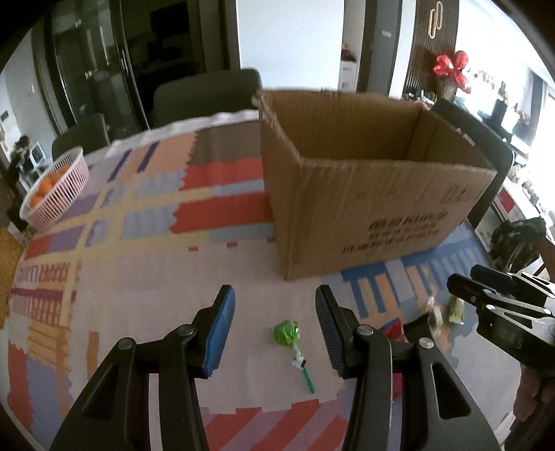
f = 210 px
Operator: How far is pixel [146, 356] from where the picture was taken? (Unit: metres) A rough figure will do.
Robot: Pixel [146, 356] sits 0.06 m from the camera.
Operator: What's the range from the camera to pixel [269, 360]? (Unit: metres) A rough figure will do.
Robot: Pixel [269, 360] sits 0.18 m from the camera.
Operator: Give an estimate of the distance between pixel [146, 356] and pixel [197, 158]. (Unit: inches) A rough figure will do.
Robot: The vector from pixel [146, 356] to pixel [197, 158] has a length of 15 in.
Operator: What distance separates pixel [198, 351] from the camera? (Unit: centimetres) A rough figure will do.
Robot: Relative to the camera, pixel [198, 351] sits at a depth of 7 cm.
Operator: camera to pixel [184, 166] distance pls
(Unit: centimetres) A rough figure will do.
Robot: Pixel [184, 166] appears at a camera distance of 36 cm.
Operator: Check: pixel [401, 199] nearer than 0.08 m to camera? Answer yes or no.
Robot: no
